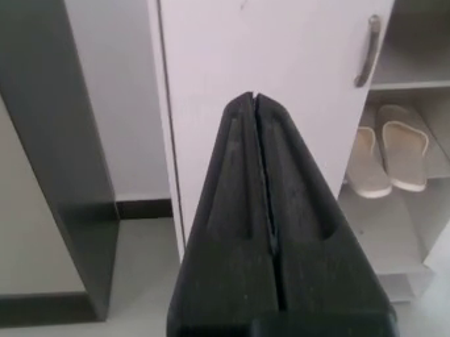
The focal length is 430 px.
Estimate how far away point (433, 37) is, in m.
0.683
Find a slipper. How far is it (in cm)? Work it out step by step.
Pixel: (398, 120)
Edge pixels: (383, 152), (427, 143)
Size in the image = sqrt((427 - 383)^2 + (152 - 143)^2) = 45 px
True size: about 8.2 cm
Depth = focal length * true size / size in the image = 430 * 8.2 / 45 = 78.4 cm
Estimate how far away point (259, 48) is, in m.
0.467
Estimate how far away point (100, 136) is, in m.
0.892
